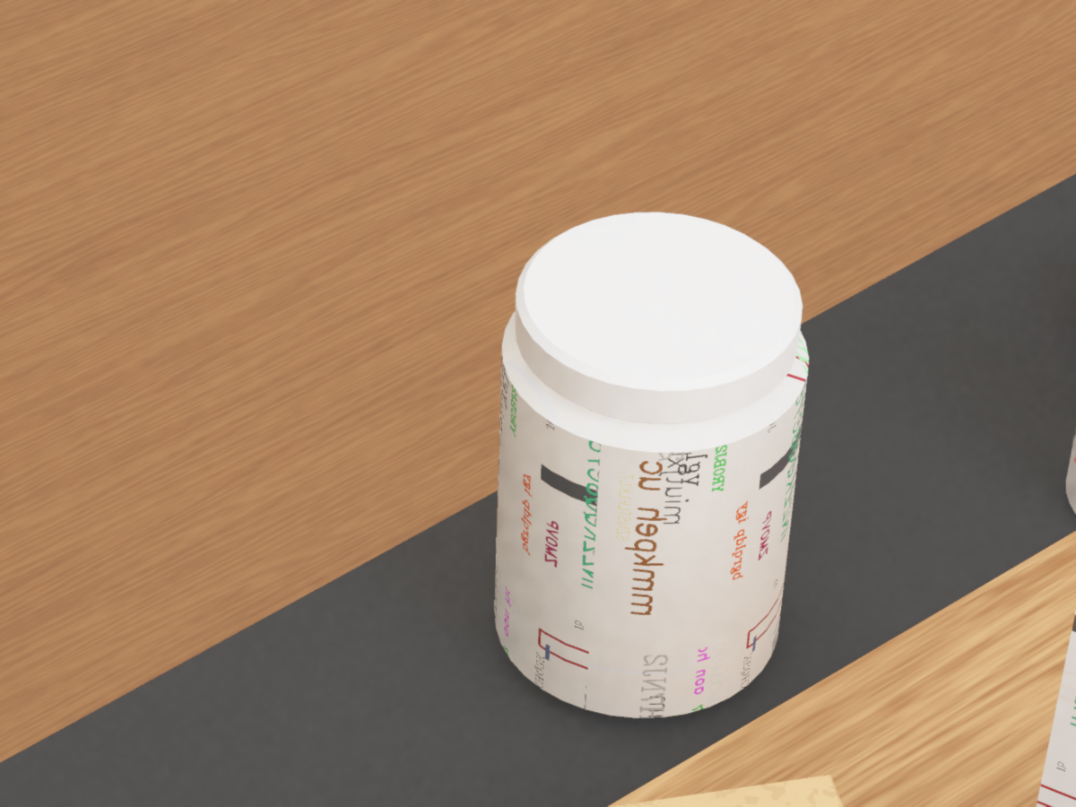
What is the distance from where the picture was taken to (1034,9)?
227.2 cm

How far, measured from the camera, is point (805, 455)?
94.0cm

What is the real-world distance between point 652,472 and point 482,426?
110.0 centimetres

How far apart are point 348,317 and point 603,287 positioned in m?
1.171

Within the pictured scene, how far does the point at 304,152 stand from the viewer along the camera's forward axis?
2.102 m

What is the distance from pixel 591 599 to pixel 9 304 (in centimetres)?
120.5

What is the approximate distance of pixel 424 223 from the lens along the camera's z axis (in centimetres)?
204.3

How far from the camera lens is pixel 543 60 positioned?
219.9 cm

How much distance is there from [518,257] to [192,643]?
416 millimetres

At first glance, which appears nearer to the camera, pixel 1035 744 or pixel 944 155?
pixel 1035 744

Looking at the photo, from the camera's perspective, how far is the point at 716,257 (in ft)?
2.660

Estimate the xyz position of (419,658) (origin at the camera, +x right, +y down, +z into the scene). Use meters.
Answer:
(-0.034, 0.073, 0.867)

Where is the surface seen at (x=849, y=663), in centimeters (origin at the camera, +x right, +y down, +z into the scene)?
(9.0, 7.5, 87.0)

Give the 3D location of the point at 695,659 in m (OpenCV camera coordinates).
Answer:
(0.043, 0.071, 0.832)

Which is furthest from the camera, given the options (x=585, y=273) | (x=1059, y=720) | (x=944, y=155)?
(x=944, y=155)

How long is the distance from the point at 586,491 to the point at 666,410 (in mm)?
35

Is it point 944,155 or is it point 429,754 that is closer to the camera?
point 429,754

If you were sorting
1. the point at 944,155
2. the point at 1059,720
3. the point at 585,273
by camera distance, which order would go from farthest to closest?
the point at 944,155 > the point at 585,273 > the point at 1059,720

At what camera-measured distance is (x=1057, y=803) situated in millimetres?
730

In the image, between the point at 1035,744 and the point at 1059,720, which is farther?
the point at 1035,744

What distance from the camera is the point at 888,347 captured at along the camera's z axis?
983 millimetres

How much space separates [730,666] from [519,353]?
0.112 meters

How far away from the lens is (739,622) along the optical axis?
0.832 m
